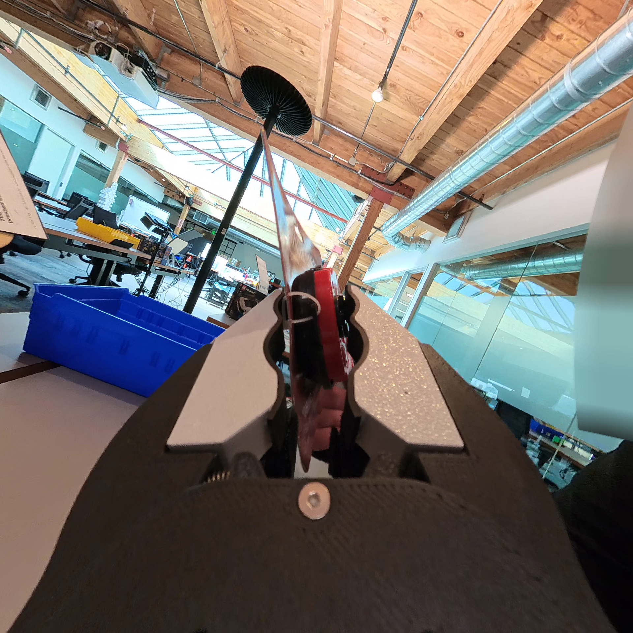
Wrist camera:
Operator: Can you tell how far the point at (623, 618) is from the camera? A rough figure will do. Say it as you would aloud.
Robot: twenty-four centimetres
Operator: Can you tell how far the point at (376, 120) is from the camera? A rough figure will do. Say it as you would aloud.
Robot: three hundred thirty-six centimetres
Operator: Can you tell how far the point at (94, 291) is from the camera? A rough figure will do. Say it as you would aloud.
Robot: forty-eight centimetres
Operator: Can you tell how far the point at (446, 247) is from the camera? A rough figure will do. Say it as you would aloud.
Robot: four hundred thirteen centimetres
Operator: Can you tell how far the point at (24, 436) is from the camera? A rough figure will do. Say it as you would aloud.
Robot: twenty-six centimetres
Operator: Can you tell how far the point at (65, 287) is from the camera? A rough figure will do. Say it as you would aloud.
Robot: forty-two centimetres
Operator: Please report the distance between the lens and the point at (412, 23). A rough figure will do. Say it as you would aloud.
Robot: two hundred twenty-two centimetres
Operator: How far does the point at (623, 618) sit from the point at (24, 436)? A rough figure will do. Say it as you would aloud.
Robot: fifty-nine centimetres
